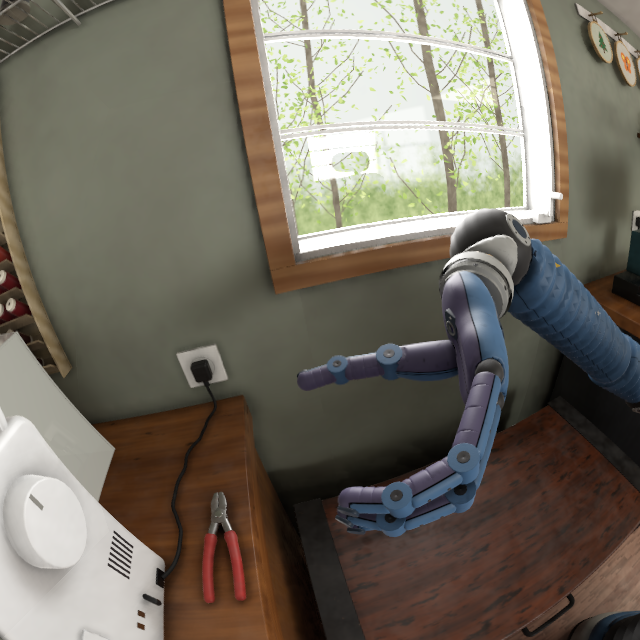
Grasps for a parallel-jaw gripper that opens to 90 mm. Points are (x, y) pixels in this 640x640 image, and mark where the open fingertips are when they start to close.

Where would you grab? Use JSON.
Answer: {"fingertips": [[199, 547], [247, 542]]}

